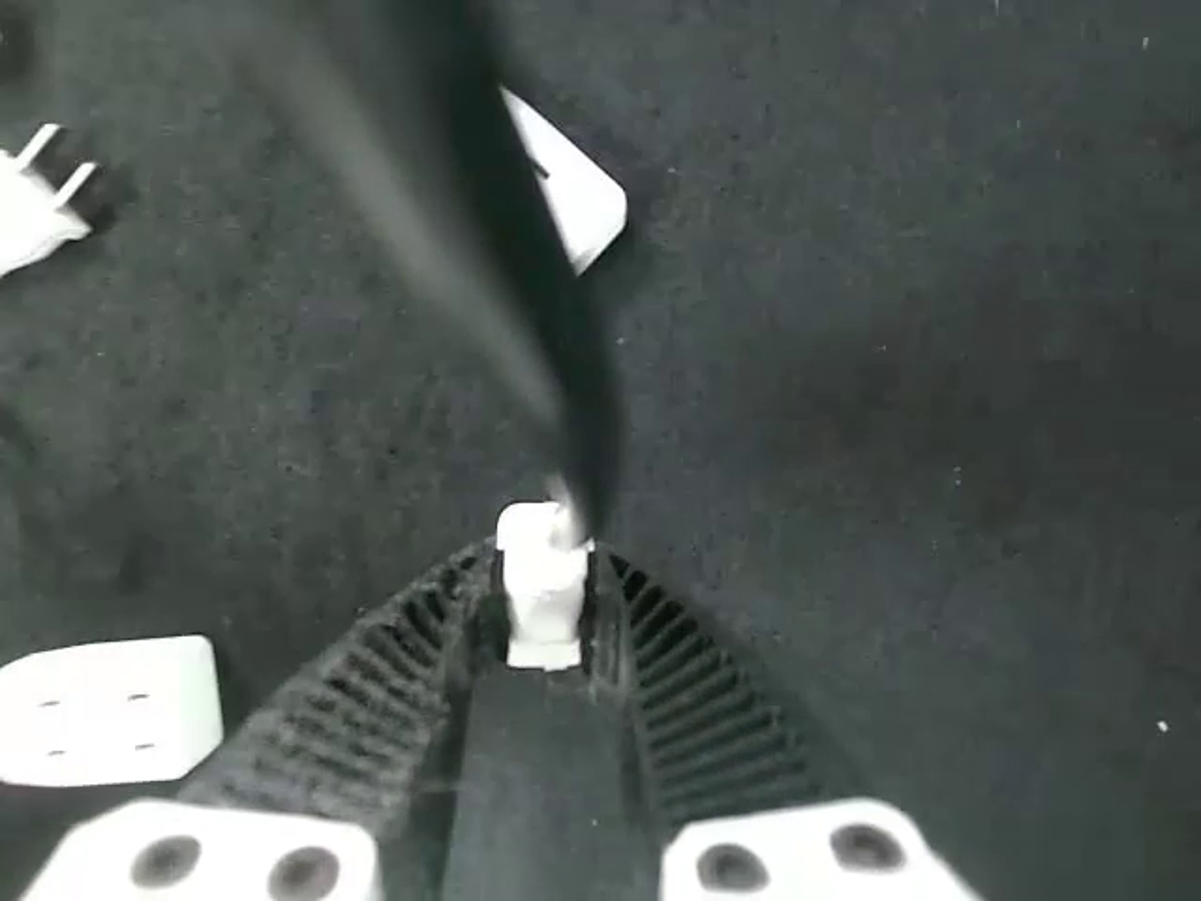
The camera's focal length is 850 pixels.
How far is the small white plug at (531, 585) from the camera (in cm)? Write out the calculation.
Actual span ≈ 1.2 cm
Opposite edges: (503, 585), (584, 585)
Span in pixels = 584 - 503 = 81 px
Distance = focal length · actual span / span in pixels = 850 · 1.2 / 81 = 12.6 cm
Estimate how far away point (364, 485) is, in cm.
21.3
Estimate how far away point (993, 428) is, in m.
0.207
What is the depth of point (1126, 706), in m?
0.211
